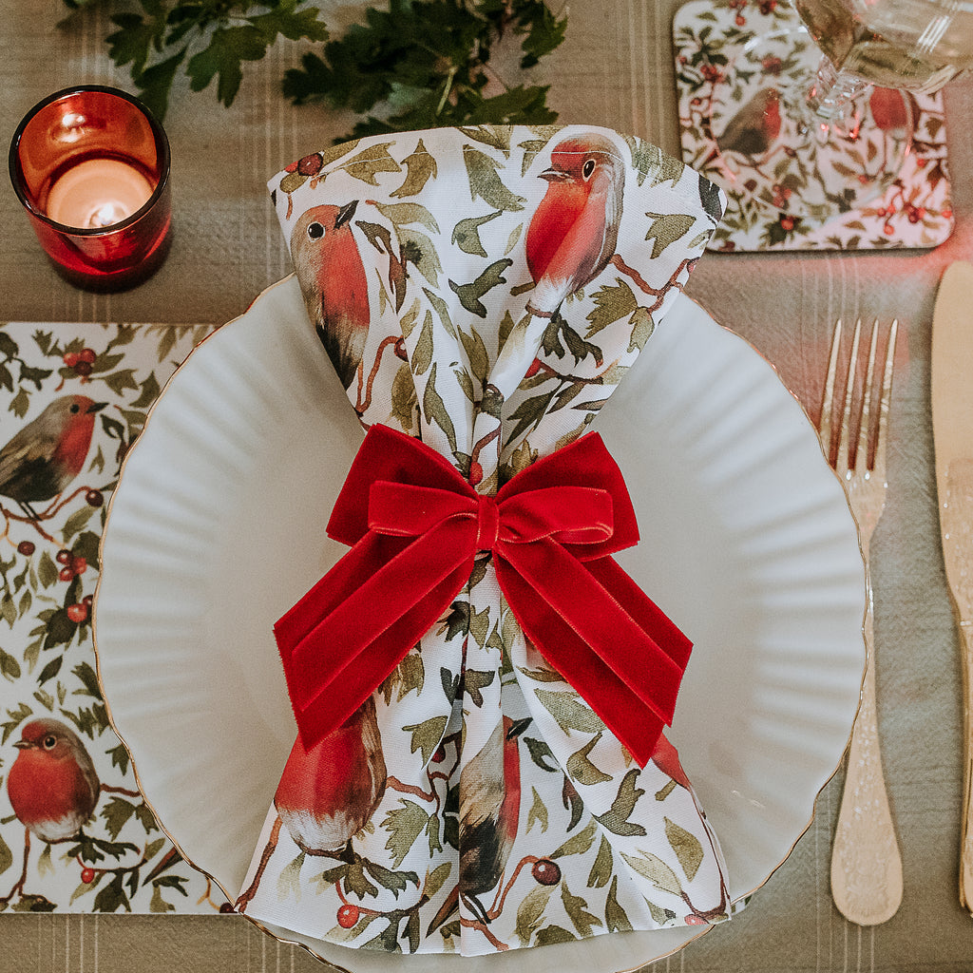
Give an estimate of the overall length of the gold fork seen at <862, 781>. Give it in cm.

21.4 centimeters

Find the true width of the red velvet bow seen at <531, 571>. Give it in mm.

113 millimeters

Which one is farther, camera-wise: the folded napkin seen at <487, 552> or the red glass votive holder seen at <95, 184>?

the red glass votive holder

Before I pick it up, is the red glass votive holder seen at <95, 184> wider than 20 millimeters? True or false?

true

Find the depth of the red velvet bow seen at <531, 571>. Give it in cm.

42.2 centimeters

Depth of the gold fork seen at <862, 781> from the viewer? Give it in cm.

48.8 centimeters

